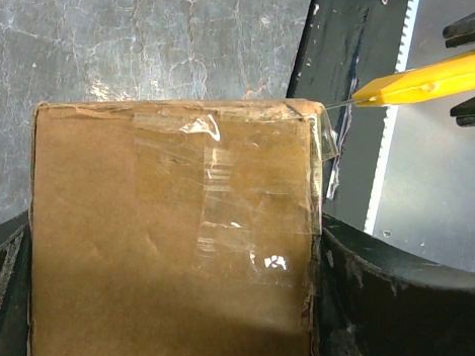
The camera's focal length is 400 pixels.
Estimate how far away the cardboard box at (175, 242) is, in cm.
9.5
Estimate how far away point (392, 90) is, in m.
0.092
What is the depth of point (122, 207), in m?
0.094
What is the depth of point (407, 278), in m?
0.064
